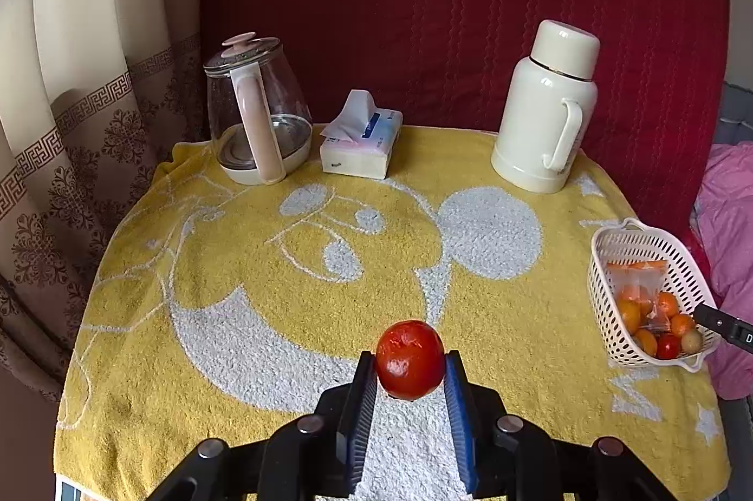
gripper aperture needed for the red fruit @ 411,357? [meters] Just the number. 0.024
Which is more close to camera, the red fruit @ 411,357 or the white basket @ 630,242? red fruit
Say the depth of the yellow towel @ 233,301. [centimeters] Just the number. 31.3
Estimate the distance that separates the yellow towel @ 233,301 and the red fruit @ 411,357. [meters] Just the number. 0.273
